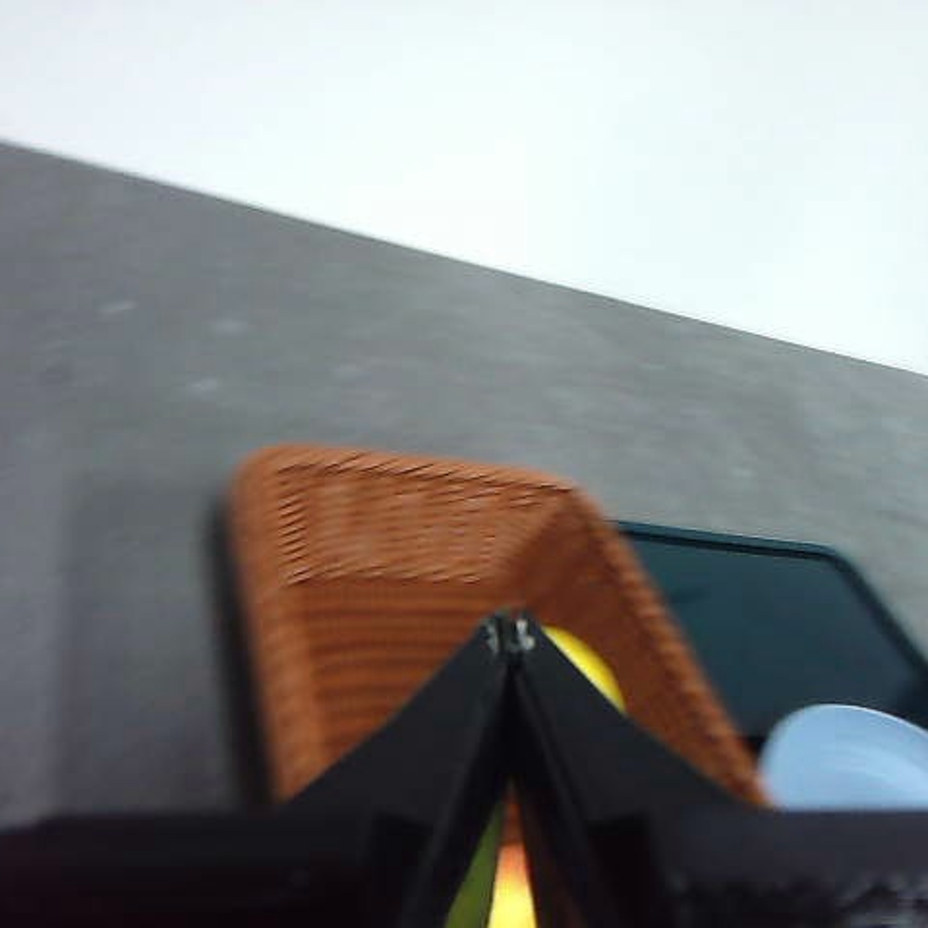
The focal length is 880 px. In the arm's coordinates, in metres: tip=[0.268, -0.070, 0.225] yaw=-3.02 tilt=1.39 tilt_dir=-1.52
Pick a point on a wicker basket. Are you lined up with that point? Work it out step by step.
Wicker basket: pixel (376, 555)
Where the gripper would land if it went straight down: below the image
Offset right in the image ≈ 0.005 m
Offset up in the image ≈ 0.248 m
Image right, in the arm's axes = (cos(yaw), sin(yaw)) = (cos(-3.02), sin(-3.02)) = (-0.993, -0.121)
Image up, in the arm's axes = (-sin(yaw), cos(yaw)) = (0.121, -0.993)
Move = offset right × image right + offset up × image up = 0.005 × (-0.993, -0.121) + 0.248 × (0.121, -0.993) = (0.025, -0.247) m
New position = tip + move = (0.268, -0.070) + (0.025, -0.247) = (0.293, -0.317) m
Distance to move = √(0.025² + (-0.247)²) = 0.248 m
Lined up (within 0.02 m)? 0.248 ≥ 0.02, so no
